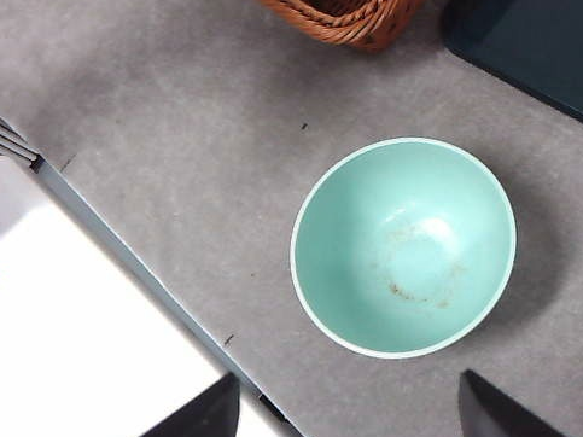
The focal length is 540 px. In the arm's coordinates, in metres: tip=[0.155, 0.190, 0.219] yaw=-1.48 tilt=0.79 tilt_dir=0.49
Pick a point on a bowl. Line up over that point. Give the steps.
Bowl: at (403, 243)
Spot straight below the gripper: (479, 430)
Gap right in the image: about -0.038 m
Gap up in the image: about 0.112 m
Image right, in the arm's axes = (cos(yaw), sin(yaw)) = (cos(-1.48), sin(-1.48)) = (0.091, -0.996)
Image up, in the arm's axes = (-sin(yaw), cos(yaw)) = (0.996, 0.091)
Move = gap right * image right + gap up * image up = -0.038 * (0.091, -0.996) + 0.112 * (0.996, 0.091) = (0.108, 0.048) m
Goal = tip + move = (0.155, 0.190) + (0.108, 0.048) = (0.263, 0.238) m
Length of the move = sqrt(0.108^2 + 0.048^2) = 0.118 m
Lined up before moving (within 0.02 m)? 0.118 >= 0.02, so no
